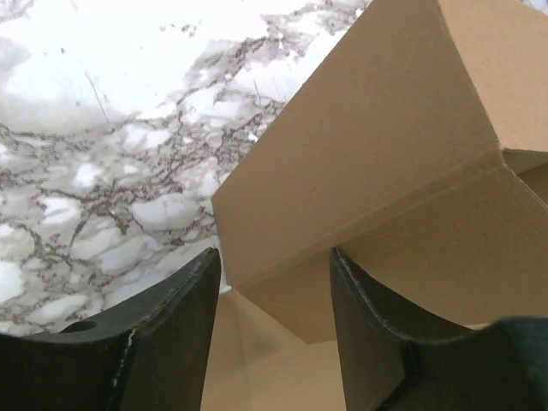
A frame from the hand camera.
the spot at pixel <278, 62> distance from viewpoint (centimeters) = 29.5
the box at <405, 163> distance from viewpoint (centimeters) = 10.8
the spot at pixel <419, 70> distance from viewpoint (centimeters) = 10.5
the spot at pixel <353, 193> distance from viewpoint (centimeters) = 12.7
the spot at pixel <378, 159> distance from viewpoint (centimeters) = 11.7
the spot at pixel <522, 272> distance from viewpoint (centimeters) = 12.7
